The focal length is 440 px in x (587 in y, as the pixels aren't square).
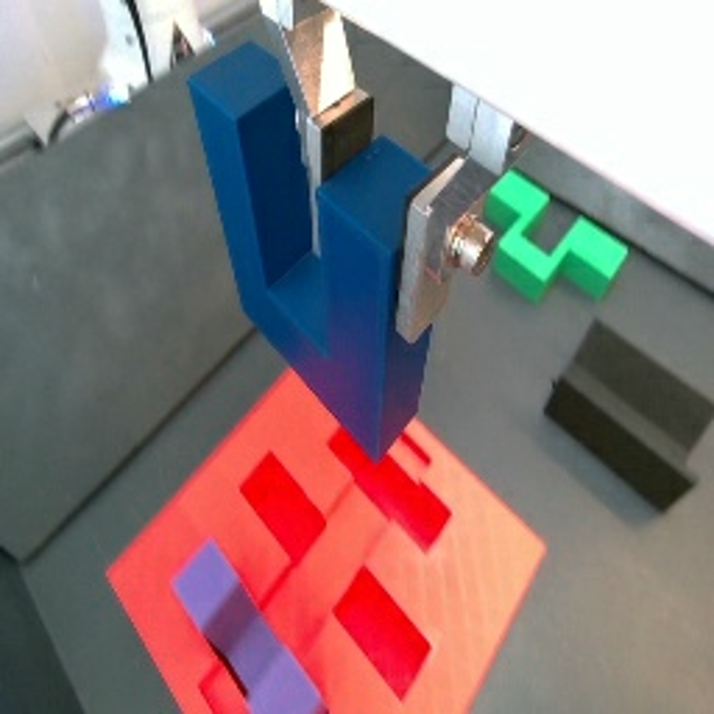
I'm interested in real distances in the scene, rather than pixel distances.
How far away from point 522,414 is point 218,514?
292mm

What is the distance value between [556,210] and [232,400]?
0.442 meters

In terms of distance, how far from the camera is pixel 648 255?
521 millimetres

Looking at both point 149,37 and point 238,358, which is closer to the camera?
point 238,358

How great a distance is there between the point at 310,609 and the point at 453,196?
265 mm

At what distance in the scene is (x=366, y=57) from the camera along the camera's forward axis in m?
0.546

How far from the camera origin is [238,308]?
0.464 meters

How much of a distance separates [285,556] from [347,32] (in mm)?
460

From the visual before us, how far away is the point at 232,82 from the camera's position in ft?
0.535

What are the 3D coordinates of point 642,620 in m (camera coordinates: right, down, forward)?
(0.234, 0.156, 0.344)

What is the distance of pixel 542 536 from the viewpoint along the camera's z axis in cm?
37.6

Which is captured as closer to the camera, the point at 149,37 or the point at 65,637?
the point at 65,637

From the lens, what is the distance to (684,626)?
1.123 ft

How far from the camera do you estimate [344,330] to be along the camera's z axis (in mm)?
166

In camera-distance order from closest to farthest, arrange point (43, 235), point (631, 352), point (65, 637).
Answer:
point (65, 637), point (43, 235), point (631, 352)

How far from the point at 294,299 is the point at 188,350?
10.54 inches

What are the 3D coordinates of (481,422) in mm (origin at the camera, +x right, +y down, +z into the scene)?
(130, 46, 427)

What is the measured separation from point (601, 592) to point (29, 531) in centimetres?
47.9

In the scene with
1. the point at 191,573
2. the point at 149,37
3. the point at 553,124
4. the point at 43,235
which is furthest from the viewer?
the point at 149,37

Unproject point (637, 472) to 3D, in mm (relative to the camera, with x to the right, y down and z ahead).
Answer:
(254, 74, 380)

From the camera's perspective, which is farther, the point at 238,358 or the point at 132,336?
the point at 238,358

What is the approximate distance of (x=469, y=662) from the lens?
0.286 metres

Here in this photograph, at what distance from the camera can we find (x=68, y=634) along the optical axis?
34.7 cm
